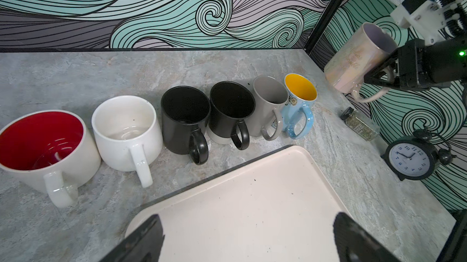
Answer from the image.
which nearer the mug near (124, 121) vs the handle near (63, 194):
the handle
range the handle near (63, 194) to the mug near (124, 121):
12.9 cm
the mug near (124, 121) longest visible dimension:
11.9 cm
